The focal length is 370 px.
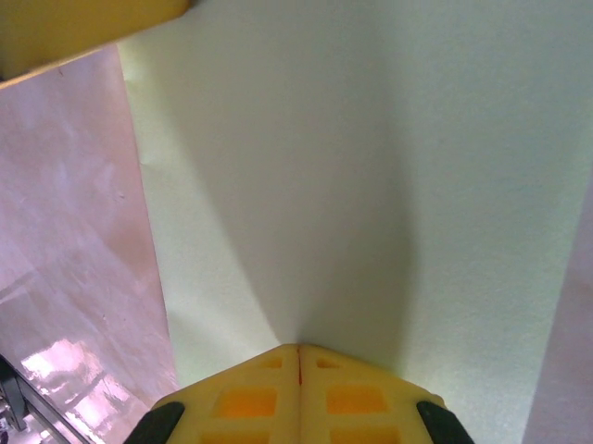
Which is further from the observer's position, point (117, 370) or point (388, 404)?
point (117, 370)

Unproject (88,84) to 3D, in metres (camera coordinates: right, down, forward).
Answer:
(-0.060, -0.041, 0.103)

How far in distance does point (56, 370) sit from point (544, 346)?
25.5 centimetres

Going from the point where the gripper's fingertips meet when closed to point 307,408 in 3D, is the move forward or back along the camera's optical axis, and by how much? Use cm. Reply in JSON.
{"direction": "back", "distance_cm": 3.1}

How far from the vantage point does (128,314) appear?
13.9 centimetres

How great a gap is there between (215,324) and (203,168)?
0.048 m

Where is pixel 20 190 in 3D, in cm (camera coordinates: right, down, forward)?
(-11.9, -1.6, 15.6)

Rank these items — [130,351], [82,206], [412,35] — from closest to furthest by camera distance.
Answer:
[412,35], [82,206], [130,351]

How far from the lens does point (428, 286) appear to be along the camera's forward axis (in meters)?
0.067

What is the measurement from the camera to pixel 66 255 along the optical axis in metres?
0.153

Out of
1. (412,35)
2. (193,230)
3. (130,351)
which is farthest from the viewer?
(130,351)

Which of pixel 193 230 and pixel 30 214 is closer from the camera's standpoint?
pixel 193 230

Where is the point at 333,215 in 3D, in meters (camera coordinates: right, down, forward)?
(0.007, -0.002, 0.073)

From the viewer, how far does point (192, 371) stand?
0.127m

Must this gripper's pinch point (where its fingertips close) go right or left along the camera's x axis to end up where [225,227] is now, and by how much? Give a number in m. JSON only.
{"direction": "left", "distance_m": 0.018}

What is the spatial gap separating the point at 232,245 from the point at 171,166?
1.03 inches

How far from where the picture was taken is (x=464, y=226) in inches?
2.35

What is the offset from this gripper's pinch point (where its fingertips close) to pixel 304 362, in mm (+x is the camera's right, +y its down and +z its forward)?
(1, -6, -14)

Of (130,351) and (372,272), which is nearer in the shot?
(372,272)

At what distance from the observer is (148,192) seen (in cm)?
10.5

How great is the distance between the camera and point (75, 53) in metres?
0.054

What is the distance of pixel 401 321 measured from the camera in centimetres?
7.3

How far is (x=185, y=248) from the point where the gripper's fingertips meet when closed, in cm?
4.5

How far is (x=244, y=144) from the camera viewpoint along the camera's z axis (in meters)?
0.079

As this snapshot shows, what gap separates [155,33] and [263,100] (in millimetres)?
34

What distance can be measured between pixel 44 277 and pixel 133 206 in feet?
0.337

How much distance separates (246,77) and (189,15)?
0.063 ft
